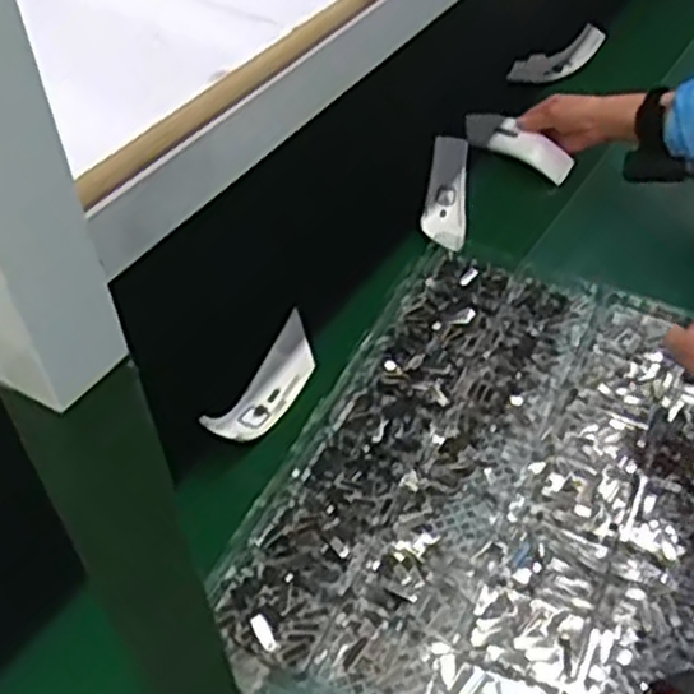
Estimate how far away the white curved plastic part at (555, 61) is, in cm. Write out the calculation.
Endpoints: (509, 82), (605, 33)
Actual size ≈ 16.1 cm
Size in the image = √((605 - 509)² + (82 - 33)²) = 108 px
Focal length ≈ 910 px
Distance = focal length · actual size / size in the image = 910 · 16.1 / 108 = 135.7 cm
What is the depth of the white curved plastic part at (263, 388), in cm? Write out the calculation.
Endpoints: (301, 318), (205, 429)
Actual size ≈ 14.3 cm
Size in the image = √((301 - 205)² + (429 - 318)²) = 147 px
Distance = focal length · actual size / size in the image = 910 · 14.3 / 147 = 88.5 cm
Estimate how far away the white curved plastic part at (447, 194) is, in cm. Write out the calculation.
Endpoints: (446, 135), (443, 248)
Actual size ≈ 13.7 cm
Size in the image = √((446 - 443)² + (248 - 135)²) = 113 px
Distance = focal length · actual size / size in the image = 910 · 13.7 / 113 = 110.3 cm
